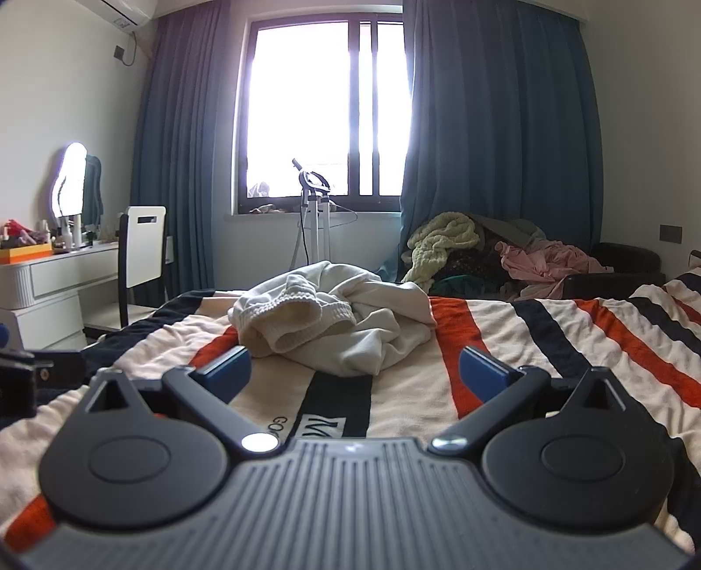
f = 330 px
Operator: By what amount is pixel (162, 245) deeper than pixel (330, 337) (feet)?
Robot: 3.2
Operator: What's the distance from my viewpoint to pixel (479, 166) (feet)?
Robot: 6.0
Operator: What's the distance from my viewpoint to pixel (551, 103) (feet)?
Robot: 5.5
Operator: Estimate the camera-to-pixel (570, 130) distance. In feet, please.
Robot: 5.6
